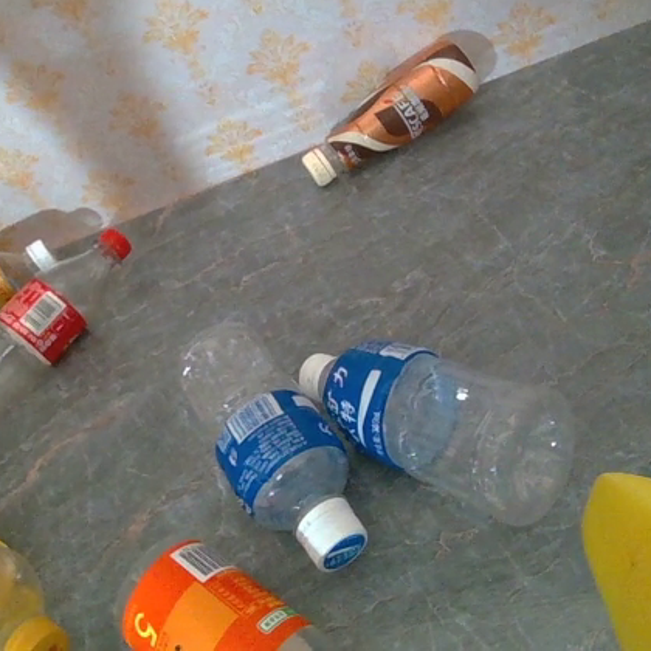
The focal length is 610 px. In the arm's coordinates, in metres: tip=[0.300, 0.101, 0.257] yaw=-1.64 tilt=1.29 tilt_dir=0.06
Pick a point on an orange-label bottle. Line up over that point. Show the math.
Orange-label bottle: at (192, 603)
Spot straight below the gripper: below the image
Offset right in the image: about -0.120 m
Offset up in the image: about 0.052 m
Image right, in the arm's axes = (cos(yaw), sin(yaw)) = (cos(-1.64), sin(-1.64)) = (-0.069, -0.998)
Image up, in the arm's axes = (-sin(yaw), cos(yaw)) = (0.998, -0.069)
Move = offset right * image right + offset up * image up = -0.120 * (-0.069, -0.998) + 0.052 * (0.998, -0.069) = (0.060, 0.116) m
Target = tip + move = (0.300, 0.101) + (0.060, 0.116) = (0.360, 0.217) m
Length of the move = sqrt(0.060^2 + 0.116^2) = 0.131 m
Lined up to begin with (within 0.02 m)? 0.131 >= 0.02, so no
